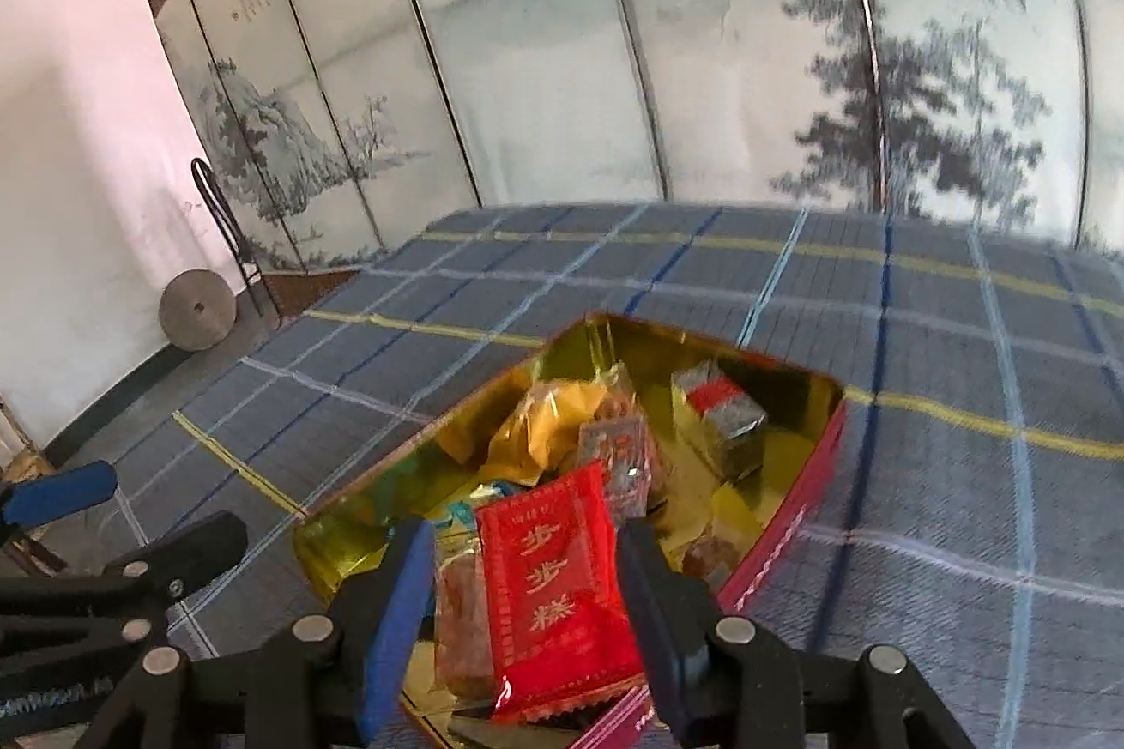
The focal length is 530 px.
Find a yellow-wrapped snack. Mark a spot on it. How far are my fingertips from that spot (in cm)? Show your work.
Where the fingertips would meet: at (525, 537), depth: about 12.9 cm
Yellow-wrapped snack: at (539, 436), depth: about 28.5 cm
Forward = object depth - fingertip depth = 28.5 - 12.9 = 15.6 cm
Right of the fingertips: about 0.9 cm
Down from the fingertips: about -1.3 cm
Total distance = sqrt(forward^2 + right^2 + down^2) = sqrt(15.6^2 + 0.9^2 + (-1.3)^2) = 15.7 cm
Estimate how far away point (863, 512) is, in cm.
23.0
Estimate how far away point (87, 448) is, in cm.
224.2
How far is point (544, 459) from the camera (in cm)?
28.7
